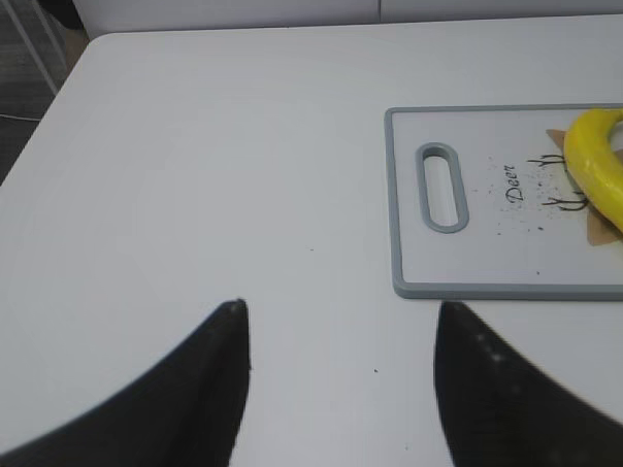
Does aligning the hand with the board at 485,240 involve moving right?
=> yes
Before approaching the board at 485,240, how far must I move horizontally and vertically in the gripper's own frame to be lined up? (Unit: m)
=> right: 0.125 metres, down: 0.106 metres
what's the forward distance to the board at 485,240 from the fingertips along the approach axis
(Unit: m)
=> about 0.289 metres
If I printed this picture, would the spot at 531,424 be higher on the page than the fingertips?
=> no
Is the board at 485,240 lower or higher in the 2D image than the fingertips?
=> higher
